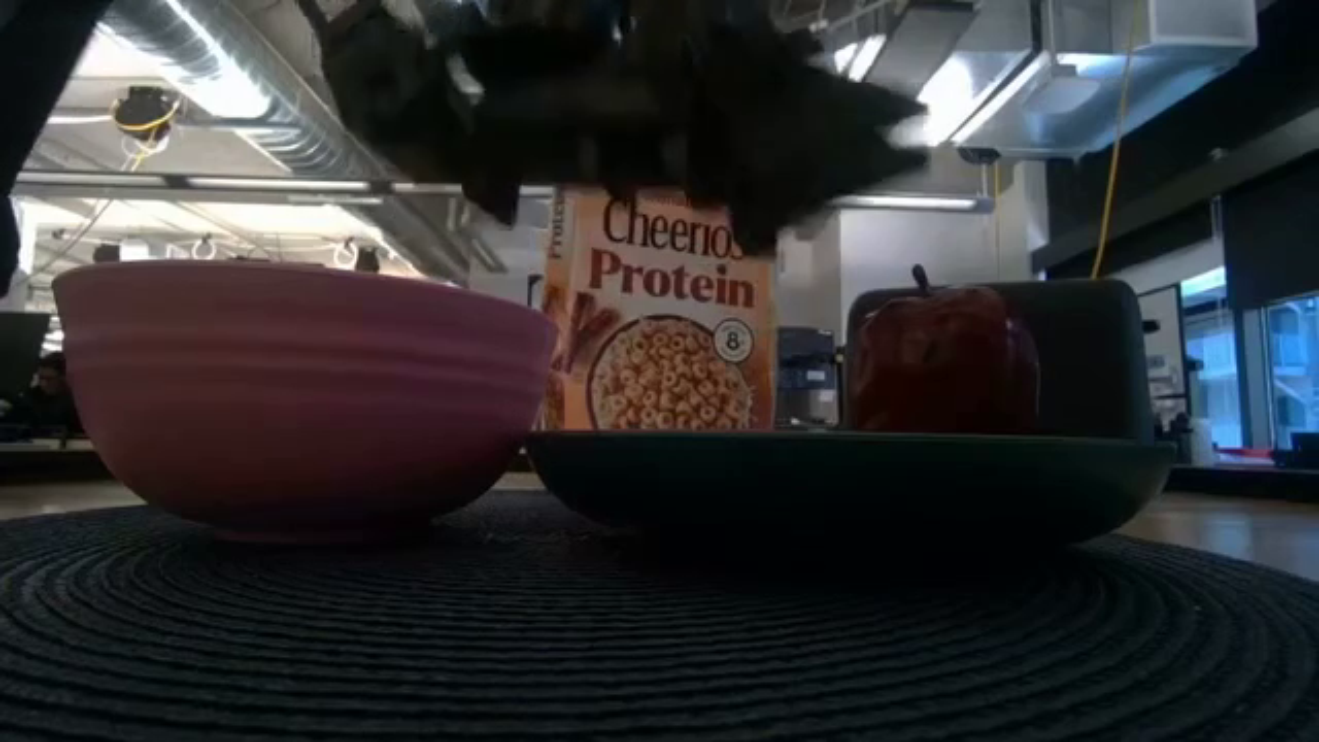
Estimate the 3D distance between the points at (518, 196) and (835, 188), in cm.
16.6
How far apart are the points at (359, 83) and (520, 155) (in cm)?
8.1
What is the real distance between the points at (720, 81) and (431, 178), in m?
0.175
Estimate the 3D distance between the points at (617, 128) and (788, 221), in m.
0.093
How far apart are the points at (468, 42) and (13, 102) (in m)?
0.280
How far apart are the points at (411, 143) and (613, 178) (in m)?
0.099
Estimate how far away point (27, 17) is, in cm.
36.6
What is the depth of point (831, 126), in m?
0.256
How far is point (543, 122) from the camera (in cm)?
31.1
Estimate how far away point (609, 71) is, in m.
0.306
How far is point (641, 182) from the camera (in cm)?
31.1
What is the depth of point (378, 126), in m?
0.320
